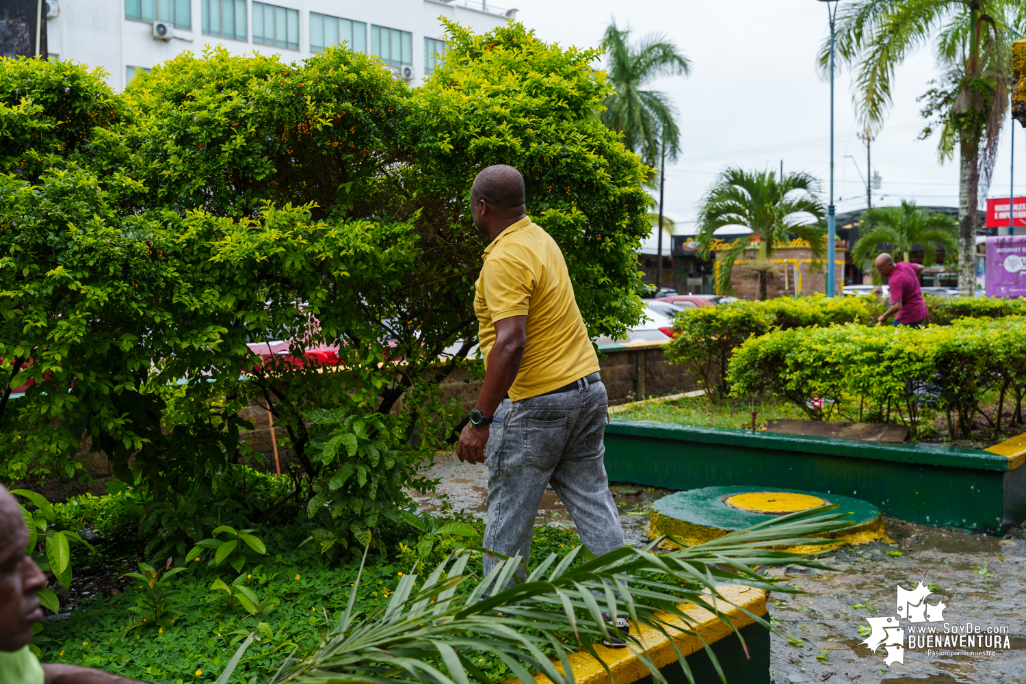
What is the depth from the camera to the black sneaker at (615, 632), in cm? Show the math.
Edges: (618, 614), (618, 648)
Physical size across the line of sight ≈ 12.2 cm
Size in pixels = 648 - 614 = 34 px
Focal length ≈ 830 px
Distance from the camera = focal length · physical size / size in pixels = 830 · 12.2 / 34 = 297.8 cm
